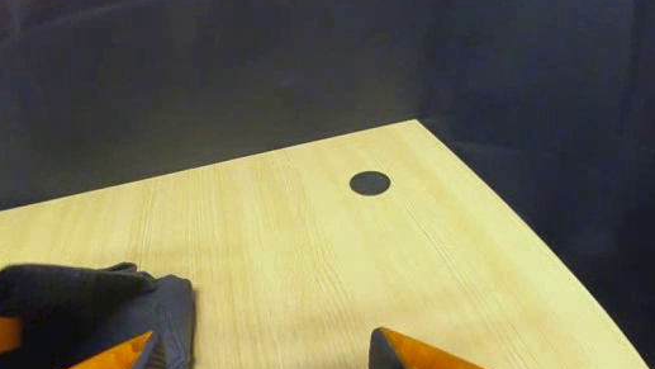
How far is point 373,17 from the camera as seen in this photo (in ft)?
1.74

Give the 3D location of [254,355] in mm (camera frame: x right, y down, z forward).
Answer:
(-62, 182, 343)

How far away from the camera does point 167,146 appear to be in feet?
1.95

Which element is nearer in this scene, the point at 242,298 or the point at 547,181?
the point at 242,298

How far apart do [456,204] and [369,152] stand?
18.3 cm

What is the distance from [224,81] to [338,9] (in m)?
0.20

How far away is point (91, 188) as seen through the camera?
612 millimetres

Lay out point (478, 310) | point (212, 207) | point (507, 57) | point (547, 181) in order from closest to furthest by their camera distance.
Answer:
point (478, 310), point (212, 207), point (507, 57), point (547, 181)

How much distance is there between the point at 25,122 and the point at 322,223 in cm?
48.2

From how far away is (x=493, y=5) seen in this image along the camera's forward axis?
55.3 centimetres

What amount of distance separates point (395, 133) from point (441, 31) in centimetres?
20.7

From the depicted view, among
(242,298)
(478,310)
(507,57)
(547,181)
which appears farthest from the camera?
(547,181)

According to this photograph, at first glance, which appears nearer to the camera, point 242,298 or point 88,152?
point 242,298

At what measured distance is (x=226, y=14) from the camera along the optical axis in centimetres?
47.4

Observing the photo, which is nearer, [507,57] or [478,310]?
[478,310]

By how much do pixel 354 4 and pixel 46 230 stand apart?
609 mm

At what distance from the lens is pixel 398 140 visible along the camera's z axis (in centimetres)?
65.5

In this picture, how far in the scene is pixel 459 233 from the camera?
45.8cm

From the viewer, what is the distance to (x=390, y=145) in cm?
64.2

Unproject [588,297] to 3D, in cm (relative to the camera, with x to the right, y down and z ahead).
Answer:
(27.7, 13.1, 34.3)

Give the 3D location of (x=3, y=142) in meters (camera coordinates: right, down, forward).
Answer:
(-0.520, -0.074, 0.500)

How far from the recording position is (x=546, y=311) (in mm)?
342

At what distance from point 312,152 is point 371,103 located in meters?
0.13
